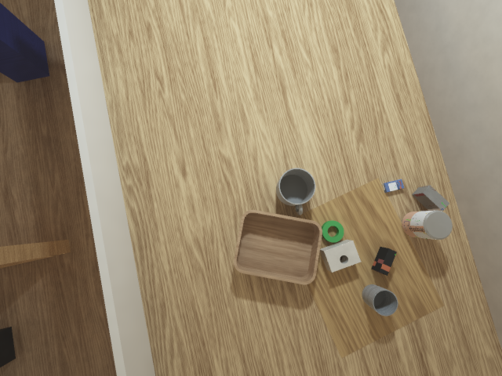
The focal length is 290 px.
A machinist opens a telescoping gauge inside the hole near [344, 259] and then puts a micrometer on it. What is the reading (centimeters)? 2.3 cm
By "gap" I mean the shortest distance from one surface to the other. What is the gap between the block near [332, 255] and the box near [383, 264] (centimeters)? 5.3 cm
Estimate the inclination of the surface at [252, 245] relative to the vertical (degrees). 90 deg
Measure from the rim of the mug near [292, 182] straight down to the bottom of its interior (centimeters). 8.3 cm
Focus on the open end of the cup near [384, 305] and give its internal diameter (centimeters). 6.0 cm
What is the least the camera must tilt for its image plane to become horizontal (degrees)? 7 deg
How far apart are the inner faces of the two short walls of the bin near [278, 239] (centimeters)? 20.2 cm
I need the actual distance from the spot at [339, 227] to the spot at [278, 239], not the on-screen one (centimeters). 17.3 cm
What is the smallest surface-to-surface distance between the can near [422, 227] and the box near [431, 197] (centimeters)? 2.5 cm
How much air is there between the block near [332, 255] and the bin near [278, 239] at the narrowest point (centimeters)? 1.7 cm
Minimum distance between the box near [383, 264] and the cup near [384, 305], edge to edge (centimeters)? 3.4 cm
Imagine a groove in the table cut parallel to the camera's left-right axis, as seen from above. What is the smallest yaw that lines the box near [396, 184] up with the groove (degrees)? 13 deg
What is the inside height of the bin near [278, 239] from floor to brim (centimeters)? 6.2 cm
